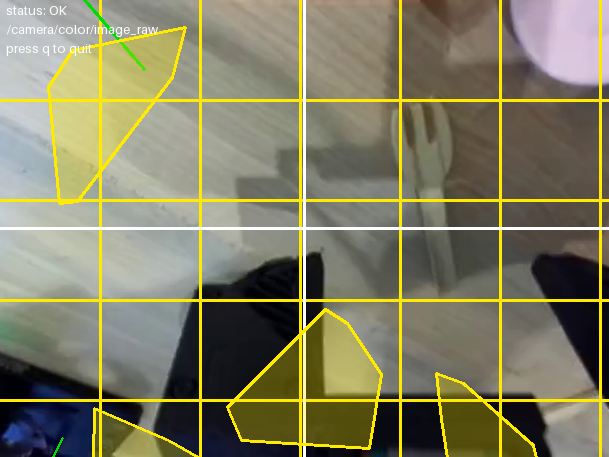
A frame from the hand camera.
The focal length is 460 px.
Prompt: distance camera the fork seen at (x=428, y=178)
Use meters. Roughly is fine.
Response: Around 0.21 m

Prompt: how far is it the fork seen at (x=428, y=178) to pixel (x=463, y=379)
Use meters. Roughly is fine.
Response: Around 0.16 m

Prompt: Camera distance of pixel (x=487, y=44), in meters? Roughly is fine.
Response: Around 0.18 m

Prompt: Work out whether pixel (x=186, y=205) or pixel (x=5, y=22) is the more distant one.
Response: Pixel (x=186, y=205)

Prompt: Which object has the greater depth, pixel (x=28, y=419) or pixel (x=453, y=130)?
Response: Pixel (x=28, y=419)

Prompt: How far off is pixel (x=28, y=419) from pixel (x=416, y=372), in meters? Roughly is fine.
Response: Around 0.25 m

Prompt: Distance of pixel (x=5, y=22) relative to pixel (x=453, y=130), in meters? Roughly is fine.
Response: Around 0.18 m

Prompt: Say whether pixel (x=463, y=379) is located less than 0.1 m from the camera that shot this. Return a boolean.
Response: False

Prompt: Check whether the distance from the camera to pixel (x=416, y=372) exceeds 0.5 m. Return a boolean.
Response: False

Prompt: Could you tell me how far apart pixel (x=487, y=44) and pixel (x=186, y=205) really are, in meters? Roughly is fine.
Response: Around 0.15 m

